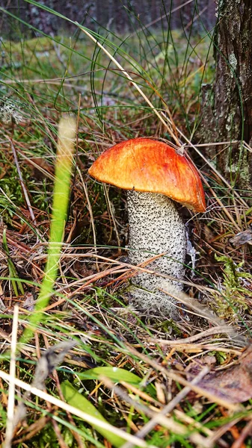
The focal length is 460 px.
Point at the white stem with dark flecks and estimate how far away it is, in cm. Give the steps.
Position in the image: (154, 241)
Edges: (151, 193), (160, 308)
Size in the image = √((160 - 151)² + (308 - 193)²) = 115 px
Real size ≈ 8.6 cm
Distance from the camera = focal length · real size / size in the image = 460 · 8.6 / 115 = 34.4 cm
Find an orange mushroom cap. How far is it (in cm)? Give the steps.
Position in the image: (151, 171)
Edges: (100, 156), (202, 187)
Size in the image = √((202 - 100)² + (187 - 156)²) = 107 px
Real size ≈ 6.9 cm
Distance from the camera = focal length · real size / size in the image = 460 · 6.9 / 107 = 29.7 cm
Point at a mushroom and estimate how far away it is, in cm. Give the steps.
Position in the image: (154, 213)
Edges: (143, 138), (170, 316)
Size in the image = √((170 - 143)² + (316 - 138)²) = 180 px
Real size ≈ 12.8 cm
Distance from the camera = focal length · real size / size in the image = 460 · 12.8 / 180 = 32.7 cm
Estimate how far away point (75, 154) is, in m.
0.400
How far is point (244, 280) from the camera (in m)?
0.338
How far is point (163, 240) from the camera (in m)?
0.337
